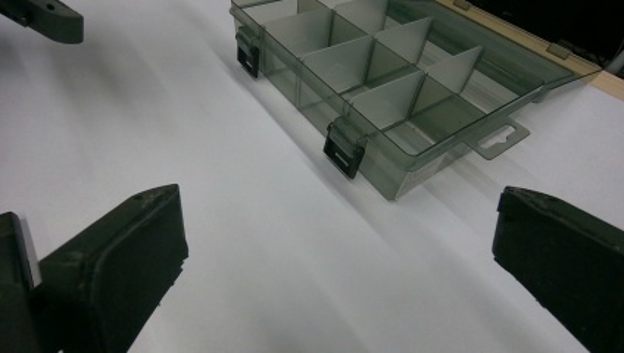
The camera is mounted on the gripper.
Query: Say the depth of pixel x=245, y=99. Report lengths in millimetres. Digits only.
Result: 235
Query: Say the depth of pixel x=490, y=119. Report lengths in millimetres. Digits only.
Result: 182
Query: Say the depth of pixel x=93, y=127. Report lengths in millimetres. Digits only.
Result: 206
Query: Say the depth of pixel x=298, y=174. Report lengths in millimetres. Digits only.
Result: 195
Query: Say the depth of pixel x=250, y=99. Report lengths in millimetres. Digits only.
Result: 236
